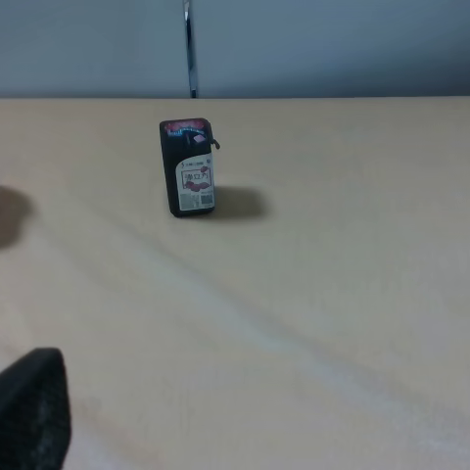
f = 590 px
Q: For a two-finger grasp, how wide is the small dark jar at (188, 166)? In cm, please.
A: Roughly 4.0 centimeters
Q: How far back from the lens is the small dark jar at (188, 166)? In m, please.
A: Roughly 0.505 meters
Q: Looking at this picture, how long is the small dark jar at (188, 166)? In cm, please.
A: Roughly 8.5 centimeters
